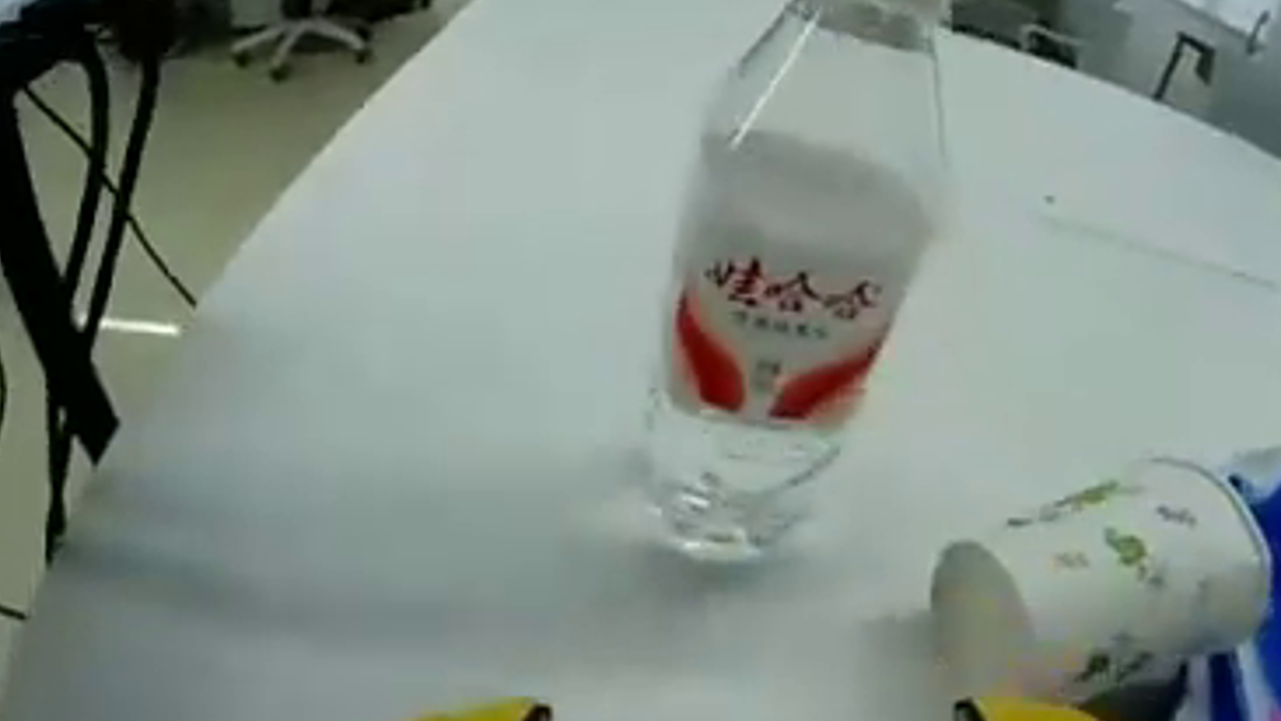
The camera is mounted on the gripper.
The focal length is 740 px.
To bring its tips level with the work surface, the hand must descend 6 cm.
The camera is 18 cm above the work surface.
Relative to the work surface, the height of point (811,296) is 10 cm.
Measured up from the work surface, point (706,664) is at 0 cm.
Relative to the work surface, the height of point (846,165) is 13 cm.
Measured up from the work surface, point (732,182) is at 12 cm.
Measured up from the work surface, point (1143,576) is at 6 cm.
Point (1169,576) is 6 cm above the work surface.
